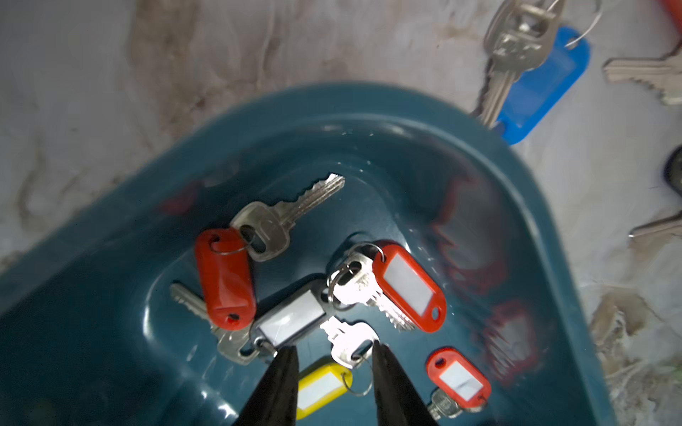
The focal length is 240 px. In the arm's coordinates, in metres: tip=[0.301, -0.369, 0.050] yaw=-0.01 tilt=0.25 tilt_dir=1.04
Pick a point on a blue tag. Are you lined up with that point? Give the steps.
Blue tag: at (543, 85)
Where the gripper would land: (331, 316)
Error right in the picture ≈ 0.087 m
Error up in the picture ≈ 0.098 m
Picture right, in the arm's axes = (cos(yaw), sin(yaw)) = (cos(-0.01), sin(-0.01)) = (1.000, -0.010)
Picture up, in the arm's axes = (-sin(yaw), cos(yaw)) = (0.010, 1.000)
Move = error right · picture right + error up · picture up = 0.087 · (1.000, -0.010) + 0.098 · (0.010, 1.000) = (0.088, 0.097) m
Target = tip + move = (0.301, -0.369) + (0.088, 0.097) = (0.389, -0.272) m
Length of the move = √(0.088² + 0.097²) = 0.131 m
Lined up (within 0.02 m)? 0.131 ≥ 0.02, so no
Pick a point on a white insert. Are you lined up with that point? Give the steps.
White insert: at (401, 277)
Where the gripper would land: (331, 316)
Error right in the picture ≈ 0.034 m
Error up in the picture ≈ 0.019 m
Picture right, in the arm's axes = (cos(yaw), sin(yaw)) = (cos(-0.01), sin(-0.01)) = (1.000, -0.010)
Picture up, in the arm's axes = (-sin(yaw), cos(yaw)) = (0.010, 1.000)
Move = error right · picture right + error up · picture up = 0.034 · (1.000, -0.010) + 0.019 · (0.010, 1.000) = (0.034, 0.019) m
Target = tip + move = (0.301, -0.369) + (0.034, 0.019) = (0.335, -0.350) m
Length of the move = √(0.034² + 0.019²) = 0.039 m
Lined up (within 0.02 m)? 0.039 ≥ 0.02, so no
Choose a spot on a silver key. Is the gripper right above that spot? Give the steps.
Silver key: at (271, 220)
Where the gripper would land: (331, 316)
Error right in the picture ≈ -0.026 m
Error up in the picture ≈ 0.047 m
Picture right, in the arm's axes = (cos(yaw), sin(yaw)) = (cos(-0.01), sin(-0.01)) = (1.000, -0.010)
Picture up, in the arm's axes = (-sin(yaw), cos(yaw)) = (0.010, 1.000)
Move = error right · picture right + error up · picture up = -0.026 · (1.000, -0.010) + 0.047 · (0.010, 1.000) = (-0.026, 0.047) m
Target = tip + move = (0.301, -0.369) + (-0.026, 0.047) = (0.275, -0.322) m
Length of the move = √((-0.026)² + 0.047²) = 0.054 m
Lined up (within 0.02 m)? 0.054 ≥ 0.02, so no
